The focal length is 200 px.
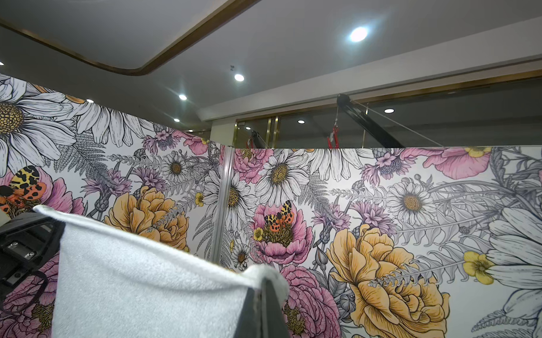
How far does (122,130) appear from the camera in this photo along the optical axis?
0.705m

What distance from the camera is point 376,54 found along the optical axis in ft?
6.122

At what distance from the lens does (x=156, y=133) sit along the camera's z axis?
0.797 metres

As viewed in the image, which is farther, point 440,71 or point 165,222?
point 440,71

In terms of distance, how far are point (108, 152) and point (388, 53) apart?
2170mm

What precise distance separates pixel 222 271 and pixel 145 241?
81 mm

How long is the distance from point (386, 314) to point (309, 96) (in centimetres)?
217.1

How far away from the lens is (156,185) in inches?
31.62

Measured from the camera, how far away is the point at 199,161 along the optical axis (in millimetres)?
953

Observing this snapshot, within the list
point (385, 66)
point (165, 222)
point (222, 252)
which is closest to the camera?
point (165, 222)

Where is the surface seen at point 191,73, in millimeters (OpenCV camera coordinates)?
(-1037, -1149, 2563)

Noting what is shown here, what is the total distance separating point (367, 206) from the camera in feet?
2.210

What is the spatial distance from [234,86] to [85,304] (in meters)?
2.833

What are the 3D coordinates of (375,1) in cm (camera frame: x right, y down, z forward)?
(70.2, -105.7, 142.2)

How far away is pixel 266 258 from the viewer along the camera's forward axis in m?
0.877

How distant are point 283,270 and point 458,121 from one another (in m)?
2.001

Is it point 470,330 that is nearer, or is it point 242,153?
point 470,330

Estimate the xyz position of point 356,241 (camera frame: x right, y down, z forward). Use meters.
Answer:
(0.286, 0.232, 0.676)

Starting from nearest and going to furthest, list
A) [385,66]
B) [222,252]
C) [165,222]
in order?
[165,222] → [222,252] → [385,66]

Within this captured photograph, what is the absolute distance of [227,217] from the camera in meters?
1.057

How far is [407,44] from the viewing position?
172.0 cm

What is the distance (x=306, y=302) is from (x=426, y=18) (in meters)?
1.900

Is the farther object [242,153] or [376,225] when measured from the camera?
[242,153]
